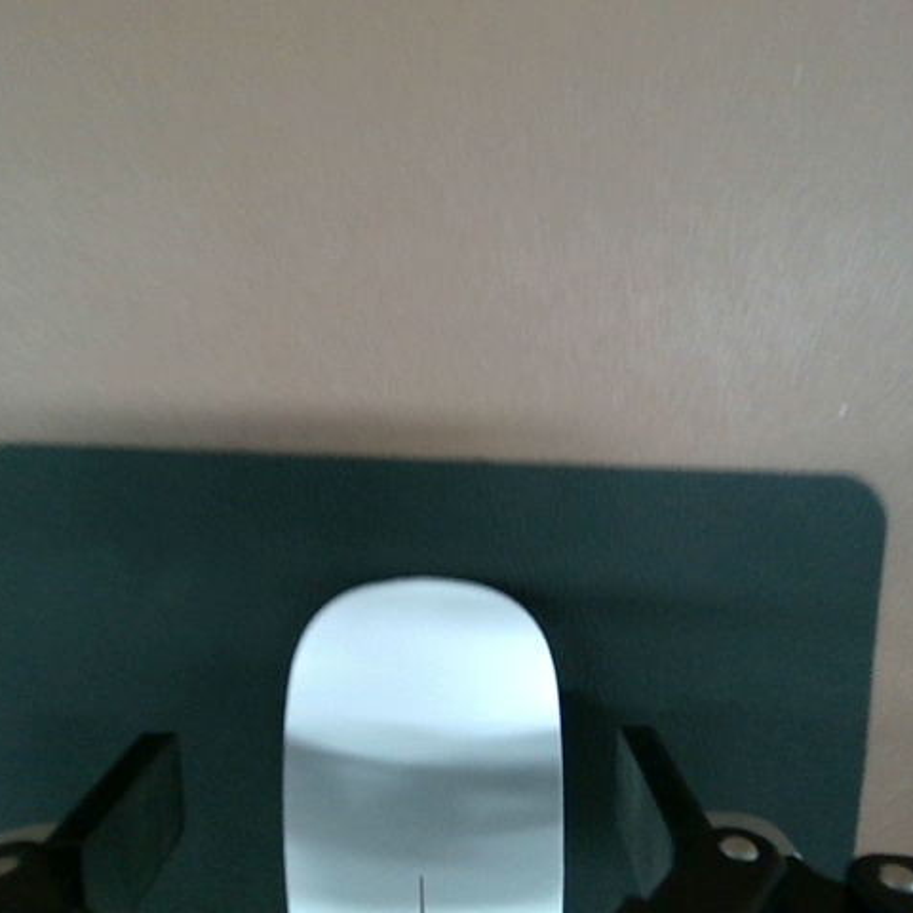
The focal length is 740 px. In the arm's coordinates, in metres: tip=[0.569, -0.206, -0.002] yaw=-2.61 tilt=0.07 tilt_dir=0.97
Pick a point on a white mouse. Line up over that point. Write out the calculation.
White mouse: pixel (421, 731)
Where the gripper would land: (402, 743)
Offset right in the image ≈ 0.006 m
Offset up in the image ≈ 0.008 m
Image right, in the arm's axes = (cos(yaw), sin(yaw)) = (cos(-2.61), sin(-2.61)) = (-0.862, -0.507)
Image up, in the arm's axes = (-sin(yaw), cos(yaw)) = (0.507, -0.862)
Move = offset right * image right + offset up * image up = 0.006 * (-0.862, -0.507) + 0.008 * (0.507, -0.862) = (-0.001, -0.010) m
Target = tip + move = (0.569, -0.206) + (-0.001, -0.010) = (0.568, -0.216) m
Length of the move = sqrt((-0.001)^2 + (-0.010)^2) = 0.010 m
Lined up to begin with (within 0.02 m)? 0.010 < 0.02, so yes
